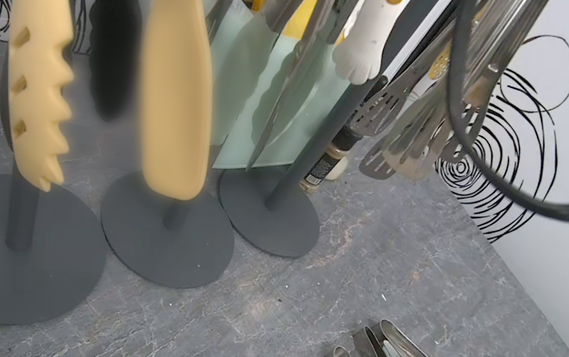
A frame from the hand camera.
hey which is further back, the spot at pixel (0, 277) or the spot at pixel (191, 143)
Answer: the spot at pixel (0, 277)
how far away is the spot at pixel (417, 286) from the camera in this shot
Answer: about 0.582 m
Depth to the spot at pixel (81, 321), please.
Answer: about 0.321 m
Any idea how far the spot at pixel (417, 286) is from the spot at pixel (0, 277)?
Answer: about 0.488 m
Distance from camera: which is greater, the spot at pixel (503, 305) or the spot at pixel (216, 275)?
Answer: the spot at pixel (503, 305)
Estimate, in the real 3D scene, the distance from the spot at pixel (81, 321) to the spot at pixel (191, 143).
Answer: about 0.235 m
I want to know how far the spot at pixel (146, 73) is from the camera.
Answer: about 0.158 m
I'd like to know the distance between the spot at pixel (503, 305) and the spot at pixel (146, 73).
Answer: about 0.670 m
